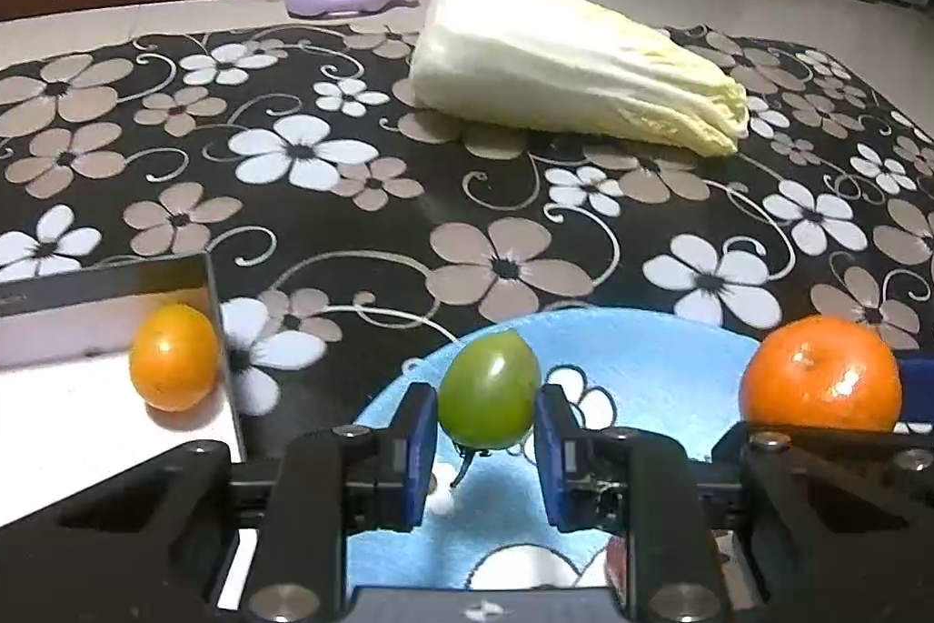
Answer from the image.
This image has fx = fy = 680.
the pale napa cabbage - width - 7.4 centimeters
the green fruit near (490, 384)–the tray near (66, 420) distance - 16.4 centimeters
